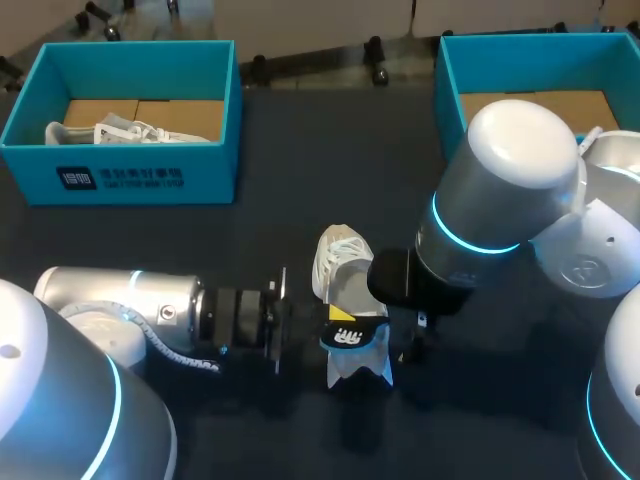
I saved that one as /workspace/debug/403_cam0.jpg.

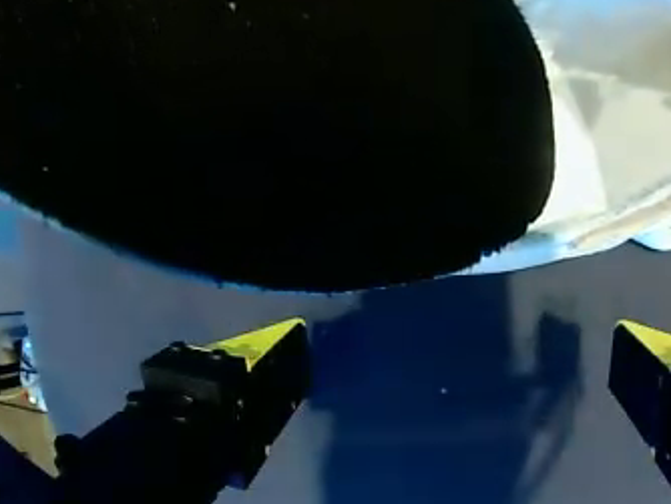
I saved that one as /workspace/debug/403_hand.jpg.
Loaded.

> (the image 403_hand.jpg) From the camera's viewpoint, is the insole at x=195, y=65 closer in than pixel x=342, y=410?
yes
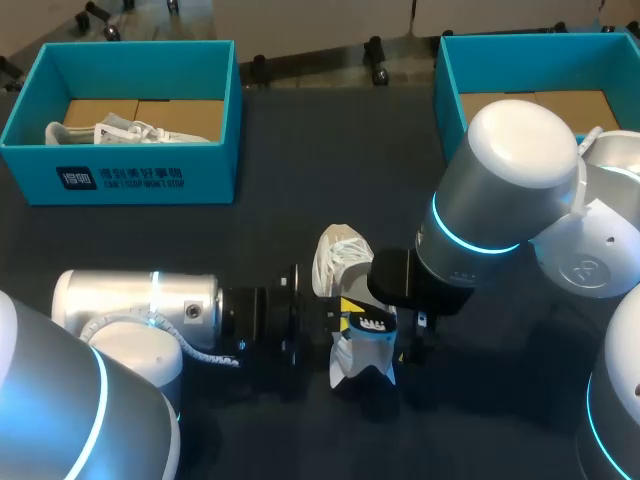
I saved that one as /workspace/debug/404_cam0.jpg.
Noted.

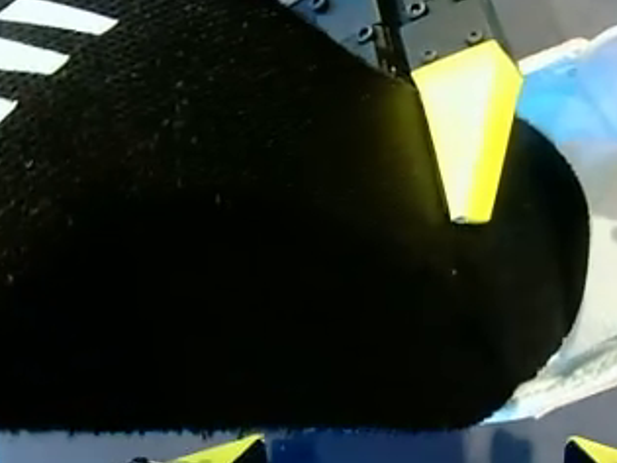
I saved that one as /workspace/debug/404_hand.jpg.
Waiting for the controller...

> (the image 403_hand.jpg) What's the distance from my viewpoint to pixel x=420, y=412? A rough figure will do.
Pixel x=420, y=412 sits about 195 millimeters away.
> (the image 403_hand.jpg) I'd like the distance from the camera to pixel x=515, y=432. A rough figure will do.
Approximately 184 millimeters.
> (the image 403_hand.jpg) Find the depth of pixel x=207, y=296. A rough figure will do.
About 222 millimeters.
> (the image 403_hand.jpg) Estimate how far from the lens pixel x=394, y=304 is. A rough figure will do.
About 197 millimeters from the camera.
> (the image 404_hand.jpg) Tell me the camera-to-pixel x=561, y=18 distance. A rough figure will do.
Looks like 232 millimeters.
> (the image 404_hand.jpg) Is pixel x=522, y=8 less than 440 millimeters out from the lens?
yes
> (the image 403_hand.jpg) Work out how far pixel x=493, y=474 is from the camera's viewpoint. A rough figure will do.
Depth: 187 millimeters.
